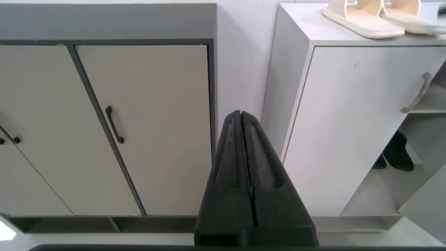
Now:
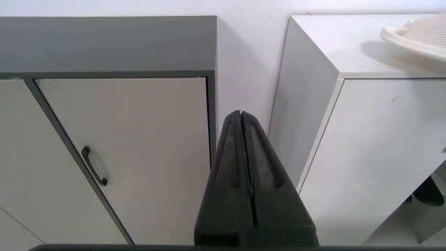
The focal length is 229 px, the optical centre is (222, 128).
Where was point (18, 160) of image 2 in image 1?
[53, 119]
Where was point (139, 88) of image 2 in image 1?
[155, 54]
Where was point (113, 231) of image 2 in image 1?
[127, 194]
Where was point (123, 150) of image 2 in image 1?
[139, 110]
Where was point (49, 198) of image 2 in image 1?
[74, 158]
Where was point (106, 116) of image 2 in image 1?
[128, 78]
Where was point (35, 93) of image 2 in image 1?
[74, 58]
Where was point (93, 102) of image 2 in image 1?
[118, 66]
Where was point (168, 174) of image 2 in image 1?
[175, 134]
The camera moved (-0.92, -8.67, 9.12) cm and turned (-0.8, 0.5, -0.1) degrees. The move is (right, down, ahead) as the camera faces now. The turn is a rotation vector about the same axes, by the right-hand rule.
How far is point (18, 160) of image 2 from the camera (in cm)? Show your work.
Same point in image 1: (53, 119)
Lens distortion: small
Without the rotation = (53, 119) rotated by (0.8, -0.5, 0.1) degrees = (50, 115)
Shift in y = 115 - 160 = -45 px
Pixels from centre = 115 - 128 = -13 px
Depth = (focal length × move down - pixels from centre × move ahead) / shift = (229 × (-8.67) - (-13) × 9.12) / (-45) = (-1985.43 - (-118.56)) / (-45) = -1866.87 / (-45) = 41.5 cm
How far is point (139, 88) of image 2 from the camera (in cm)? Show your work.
Same point in image 1: (155, 54)
Lens distortion: small
Without the rotation = (155, 54) rotated by (0.8, -0.5, 0.1) degrees = (153, 50)
Shift in y = 50 - 88 = -38 px
Pixels from centre = 50 - 128 = -78 px
Depth = (focal length × move down - pixels from centre × move ahead) / shift = (229 × (-8.67) - (-78) × 9.12) / (-38) = (-1985.43 - (-711.36)) / (-38) = -1274.07 / (-38) = 33.5 cm
